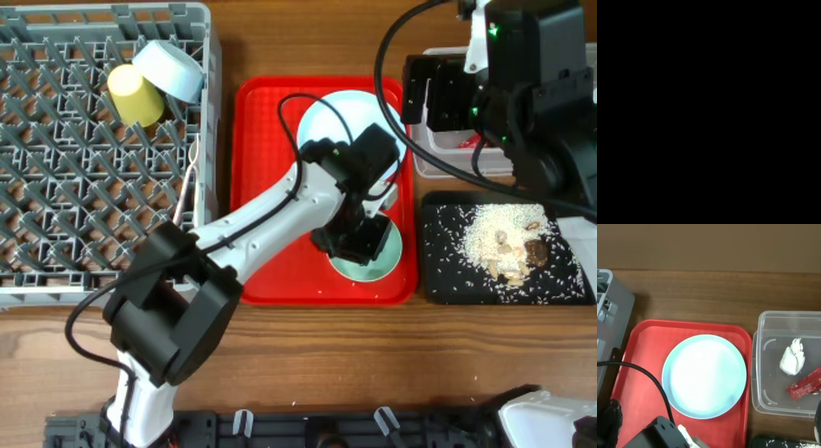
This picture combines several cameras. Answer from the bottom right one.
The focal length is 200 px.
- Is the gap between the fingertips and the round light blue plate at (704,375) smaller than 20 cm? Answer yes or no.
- No
